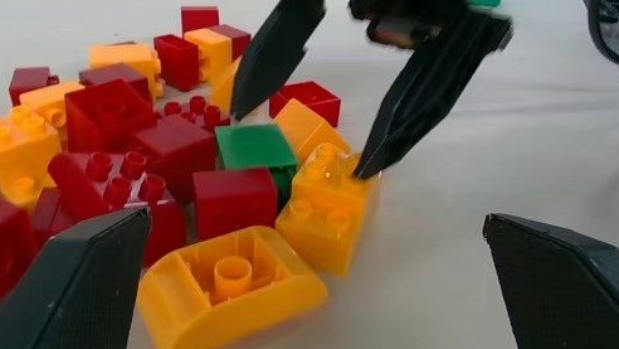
1. Which has the lower depth value, the green block located at (x=256, y=145) or the upturned yellow-orange brick located at (x=229, y=286)?
upturned yellow-orange brick
2. width of the upturned yellow-orange brick located at (x=229, y=286) in inches?
1.3
3. length the upturned yellow-orange brick located at (x=229, y=286) please
I need it in inches.
2.2
4. Estimate the distance from the camera to the yellow brick located at (x=326, y=213). I need it in inches.
7.6
5. What's the length of the vector from the yellow brick located at (x=326, y=213) to the green block located at (x=256, y=145) in inches?
1.7
